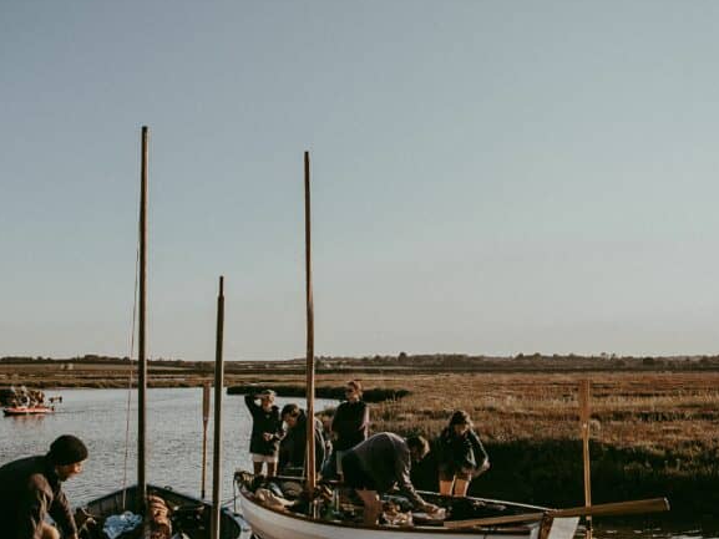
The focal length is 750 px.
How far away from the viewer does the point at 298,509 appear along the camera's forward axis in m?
16.6

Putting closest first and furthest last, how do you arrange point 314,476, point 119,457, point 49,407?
point 314,476 < point 119,457 < point 49,407

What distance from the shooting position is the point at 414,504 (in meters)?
15.6

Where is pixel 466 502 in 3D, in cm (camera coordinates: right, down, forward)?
(227, 497, 1562)

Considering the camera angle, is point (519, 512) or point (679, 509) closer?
point (519, 512)

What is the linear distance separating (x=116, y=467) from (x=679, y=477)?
68.4ft

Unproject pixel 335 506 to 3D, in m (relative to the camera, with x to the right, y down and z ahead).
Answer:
(-0.51, 5.10, 15.68)

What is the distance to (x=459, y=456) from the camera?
16800 millimetres

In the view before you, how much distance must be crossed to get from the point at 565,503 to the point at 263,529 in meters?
9.05

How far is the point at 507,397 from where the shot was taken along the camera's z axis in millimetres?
50742

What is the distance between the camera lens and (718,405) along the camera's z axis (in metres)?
36.7

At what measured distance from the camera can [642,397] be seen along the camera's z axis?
48.2 metres

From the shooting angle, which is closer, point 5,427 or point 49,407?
point 5,427

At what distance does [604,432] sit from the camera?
2721cm

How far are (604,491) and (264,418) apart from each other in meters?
10.2

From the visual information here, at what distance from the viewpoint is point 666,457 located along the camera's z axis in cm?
2268

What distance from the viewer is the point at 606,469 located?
22.5 m

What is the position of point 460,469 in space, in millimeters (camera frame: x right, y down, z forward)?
(2285, 4589, 16791)

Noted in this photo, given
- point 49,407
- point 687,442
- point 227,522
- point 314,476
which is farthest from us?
point 49,407

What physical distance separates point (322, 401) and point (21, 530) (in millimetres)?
64767

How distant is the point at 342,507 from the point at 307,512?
100 centimetres

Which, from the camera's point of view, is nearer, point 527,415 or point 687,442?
point 687,442

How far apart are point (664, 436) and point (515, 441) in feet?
16.7
